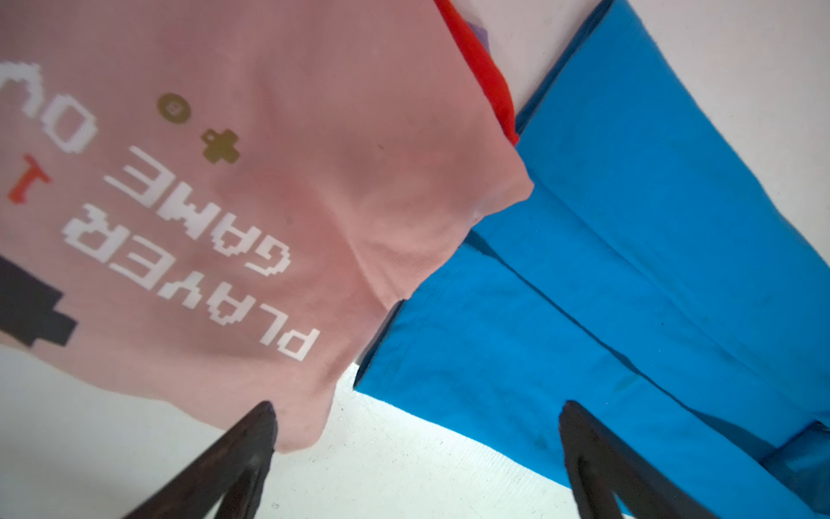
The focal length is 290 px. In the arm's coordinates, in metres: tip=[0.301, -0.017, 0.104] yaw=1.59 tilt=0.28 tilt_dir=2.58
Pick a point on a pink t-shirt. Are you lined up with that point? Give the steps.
Pink t-shirt: pixel (269, 179)
Spot straight below the gripper: (390, 304)
Offset right in the image ≈ -0.046 m
Offset up in the image ≈ 0.072 m
Image right, in the arm's axes = (cos(yaw), sin(yaw)) = (cos(1.59), sin(1.59)) = (-0.019, 1.000)
Image up, in the arm's axes = (-sin(yaw), cos(yaw)) = (-1.000, -0.019)
Move = offset right × image right + offset up × image up = -0.046 × (-0.019, 1.000) + 0.072 × (-1.000, -0.019) = (-0.071, -0.047) m
New position = tip + move = (0.301, -0.017) + (-0.071, -0.047) = (0.230, -0.064) m
Distance to move = √((-0.071)² + (-0.047)²) = 0.085 m
Lined up (within 0.02 m)? 0.085 ≥ 0.02, so no
